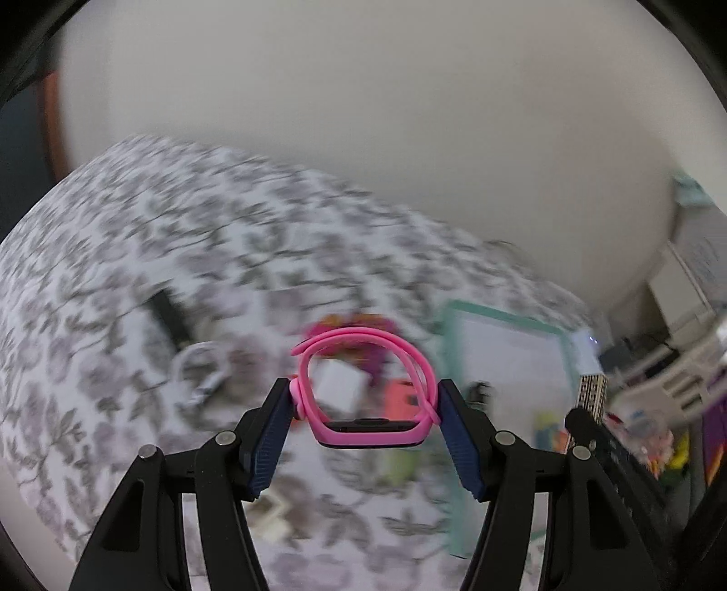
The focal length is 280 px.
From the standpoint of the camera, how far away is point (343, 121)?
0.416 m

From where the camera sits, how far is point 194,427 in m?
0.201

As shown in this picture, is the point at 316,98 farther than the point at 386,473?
Yes

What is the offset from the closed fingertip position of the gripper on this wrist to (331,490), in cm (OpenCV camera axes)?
(-2.7, 12.0, 7.6)

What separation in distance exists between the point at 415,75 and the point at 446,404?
482 millimetres

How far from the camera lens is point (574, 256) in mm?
469

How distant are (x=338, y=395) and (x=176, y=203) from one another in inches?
14.99

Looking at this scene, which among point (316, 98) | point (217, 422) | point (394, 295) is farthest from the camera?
point (316, 98)

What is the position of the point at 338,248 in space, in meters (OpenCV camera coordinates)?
(-0.032, -0.086, 0.368)

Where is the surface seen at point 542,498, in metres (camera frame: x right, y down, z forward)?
(0.224, 0.231, 0.234)

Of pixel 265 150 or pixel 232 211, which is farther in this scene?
pixel 265 150

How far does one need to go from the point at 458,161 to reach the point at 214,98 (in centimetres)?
52.2

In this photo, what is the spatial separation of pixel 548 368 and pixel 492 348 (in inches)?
4.70

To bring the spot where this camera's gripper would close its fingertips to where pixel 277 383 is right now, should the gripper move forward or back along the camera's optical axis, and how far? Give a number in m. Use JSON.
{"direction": "back", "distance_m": 0.023}

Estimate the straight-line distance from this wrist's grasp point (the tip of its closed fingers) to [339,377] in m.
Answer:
0.118

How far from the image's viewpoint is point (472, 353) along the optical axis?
1.080ft

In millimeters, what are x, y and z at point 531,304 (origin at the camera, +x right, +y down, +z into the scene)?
(300, -14, 429)

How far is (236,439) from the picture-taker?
0.072m

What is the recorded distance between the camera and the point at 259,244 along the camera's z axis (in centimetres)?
33.7

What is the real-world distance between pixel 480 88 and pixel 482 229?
0.277m

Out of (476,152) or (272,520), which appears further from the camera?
(476,152)

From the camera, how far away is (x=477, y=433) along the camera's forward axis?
0.253 feet

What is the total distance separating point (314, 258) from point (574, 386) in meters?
0.452

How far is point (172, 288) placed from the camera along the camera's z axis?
0.266 m

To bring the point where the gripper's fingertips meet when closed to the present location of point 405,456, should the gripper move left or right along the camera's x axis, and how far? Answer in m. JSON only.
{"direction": "right", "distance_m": 0.041}

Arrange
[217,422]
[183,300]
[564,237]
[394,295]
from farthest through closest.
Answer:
[564,237] > [394,295] > [183,300] > [217,422]

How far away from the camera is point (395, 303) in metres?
0.342
